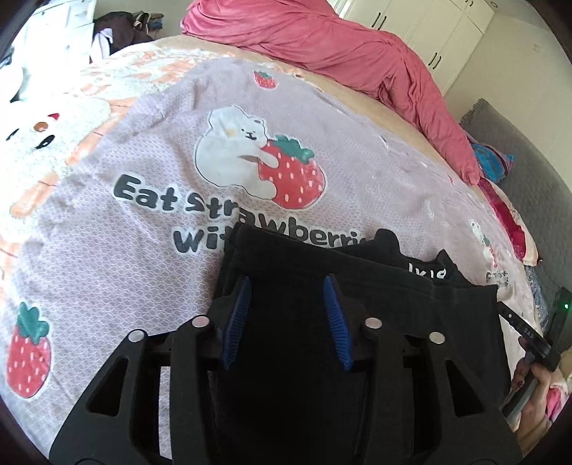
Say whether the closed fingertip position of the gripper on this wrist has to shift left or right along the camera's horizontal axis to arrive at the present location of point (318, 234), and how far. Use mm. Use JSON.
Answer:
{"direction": "right", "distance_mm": 30}

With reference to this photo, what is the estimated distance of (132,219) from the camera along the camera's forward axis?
12.8cm

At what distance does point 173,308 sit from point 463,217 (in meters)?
0.566

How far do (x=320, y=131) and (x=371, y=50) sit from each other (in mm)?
785

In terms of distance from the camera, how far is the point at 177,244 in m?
0.135

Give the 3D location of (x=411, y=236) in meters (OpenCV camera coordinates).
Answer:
(0.164, 0.012, 0.254)

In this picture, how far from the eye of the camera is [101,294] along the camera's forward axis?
0.095 metres

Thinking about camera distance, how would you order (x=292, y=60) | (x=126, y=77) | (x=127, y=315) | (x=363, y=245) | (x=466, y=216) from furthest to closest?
(x=292, y=60)
(x=466, y=216)
(x=126, y=77)
(x=363, y=245)
(x=127, y=315)

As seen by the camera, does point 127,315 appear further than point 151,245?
No

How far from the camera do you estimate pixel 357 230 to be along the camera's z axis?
0.221 m

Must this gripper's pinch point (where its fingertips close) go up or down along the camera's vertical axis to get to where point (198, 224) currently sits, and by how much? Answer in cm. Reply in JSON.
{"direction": "up", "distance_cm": 3.7}

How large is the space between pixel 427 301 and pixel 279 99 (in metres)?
0.366

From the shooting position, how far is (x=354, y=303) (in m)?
0.090

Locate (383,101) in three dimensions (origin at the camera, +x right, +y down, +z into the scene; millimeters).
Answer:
(502, -652, 918)

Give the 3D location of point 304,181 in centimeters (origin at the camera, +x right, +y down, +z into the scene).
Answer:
(2.0, -4.9, 23.2)

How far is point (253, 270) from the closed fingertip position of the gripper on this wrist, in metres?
0.021

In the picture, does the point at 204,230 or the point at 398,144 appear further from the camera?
the point at 398,144

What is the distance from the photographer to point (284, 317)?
127 mm

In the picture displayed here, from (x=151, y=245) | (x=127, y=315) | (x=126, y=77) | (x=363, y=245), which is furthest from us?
(x=126, y=77)

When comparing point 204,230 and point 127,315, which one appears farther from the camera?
point 204,230

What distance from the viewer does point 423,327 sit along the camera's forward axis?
0.548 feet

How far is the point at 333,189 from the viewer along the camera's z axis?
0.244 meters

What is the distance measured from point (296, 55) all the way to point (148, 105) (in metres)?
0.747

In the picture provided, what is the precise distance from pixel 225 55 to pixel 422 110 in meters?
0.936

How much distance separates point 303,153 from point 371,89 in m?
0.882

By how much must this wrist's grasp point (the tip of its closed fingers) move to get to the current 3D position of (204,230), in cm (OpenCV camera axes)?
(-5.5, -3.3, 1.4)

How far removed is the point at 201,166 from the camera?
17.8 centimetres
